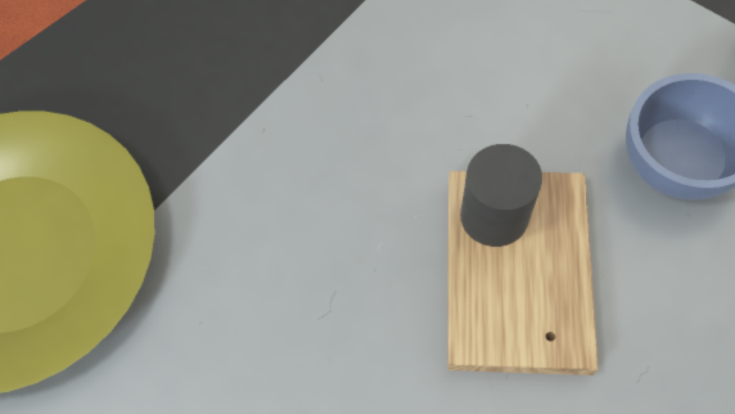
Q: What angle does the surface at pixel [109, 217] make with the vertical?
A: 67°.
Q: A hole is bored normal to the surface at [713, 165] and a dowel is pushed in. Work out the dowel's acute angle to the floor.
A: 90°.
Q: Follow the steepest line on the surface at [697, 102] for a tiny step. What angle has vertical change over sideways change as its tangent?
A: 71°.
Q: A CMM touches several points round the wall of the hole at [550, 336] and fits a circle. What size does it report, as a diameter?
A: 0.5 cm.
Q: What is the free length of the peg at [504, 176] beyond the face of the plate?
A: 4.1 cm.
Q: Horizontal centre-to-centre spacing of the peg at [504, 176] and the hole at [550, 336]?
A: 6.8 cm.
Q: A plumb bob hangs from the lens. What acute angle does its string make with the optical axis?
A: 27°.
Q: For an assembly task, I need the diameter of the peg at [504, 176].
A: 3.5 cm.
